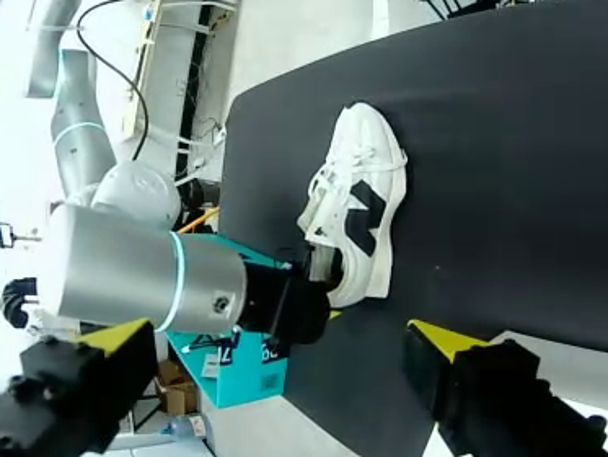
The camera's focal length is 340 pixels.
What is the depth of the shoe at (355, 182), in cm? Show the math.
Real size ≈ 27.5 cm
Opposite edges: (335, 307), (368, 106)
Size in pixels = √((368 - 335)² + (307 - 106)²) = 204 px
Depth = focal length · real size / size in pixels = 340 · 27.5 / 204 = 45.8 cm
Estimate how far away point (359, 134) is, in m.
0.436
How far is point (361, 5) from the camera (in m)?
1.562
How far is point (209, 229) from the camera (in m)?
2.850
